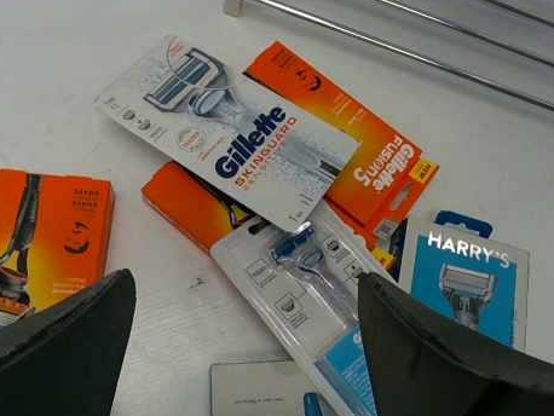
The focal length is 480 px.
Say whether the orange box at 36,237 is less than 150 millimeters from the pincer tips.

no

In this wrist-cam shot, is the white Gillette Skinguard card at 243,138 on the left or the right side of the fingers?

left

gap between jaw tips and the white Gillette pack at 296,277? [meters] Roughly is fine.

about 0.22 meters

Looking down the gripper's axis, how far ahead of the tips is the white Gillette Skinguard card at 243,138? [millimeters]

about 216 millimeters

